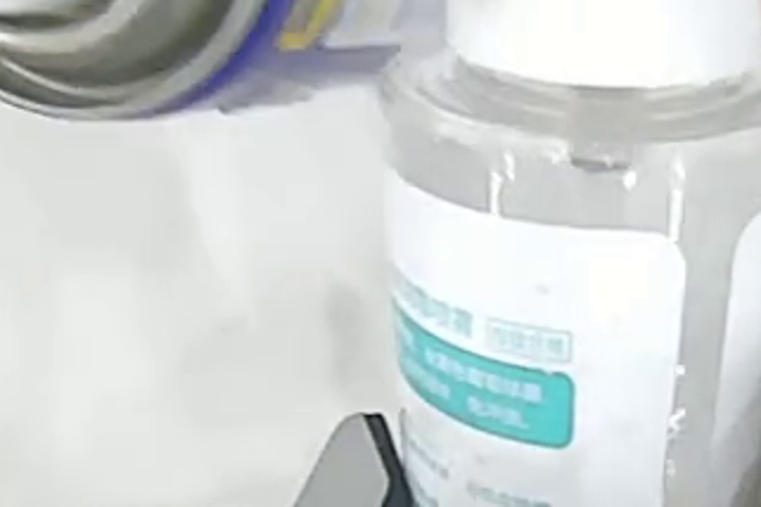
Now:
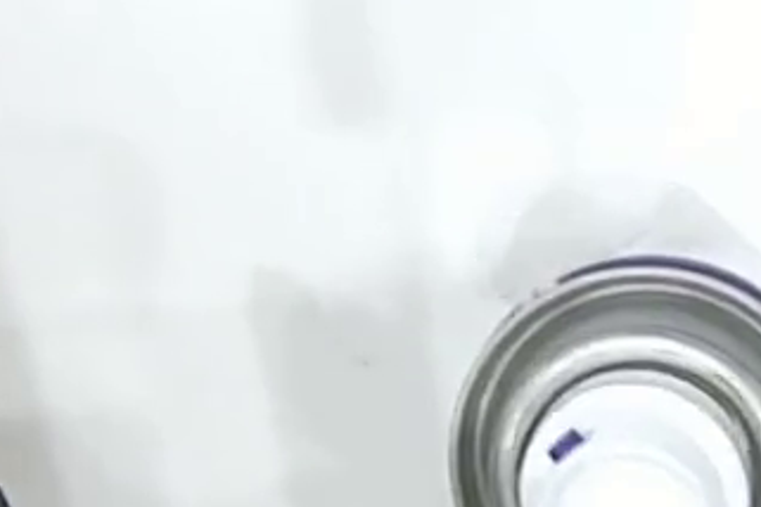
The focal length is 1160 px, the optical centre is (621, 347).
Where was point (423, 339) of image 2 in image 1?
hidden
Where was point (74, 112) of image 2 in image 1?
out of view
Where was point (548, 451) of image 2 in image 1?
moved
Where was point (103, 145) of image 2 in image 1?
out of view
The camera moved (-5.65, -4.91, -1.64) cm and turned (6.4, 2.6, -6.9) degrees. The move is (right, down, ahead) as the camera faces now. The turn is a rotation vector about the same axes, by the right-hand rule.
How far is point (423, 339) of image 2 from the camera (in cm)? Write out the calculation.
Match in image 1: hidden, so can't triangulate
Depth ≈ 22.2 cm
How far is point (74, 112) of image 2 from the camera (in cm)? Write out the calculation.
Match in image 1: out of view, so can't triangulate
Depth ≈ 22.2 cm
